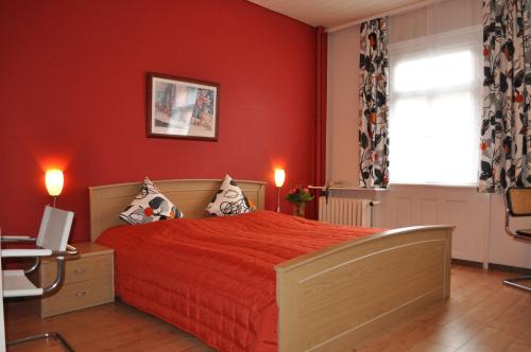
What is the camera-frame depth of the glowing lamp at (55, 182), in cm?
315.8
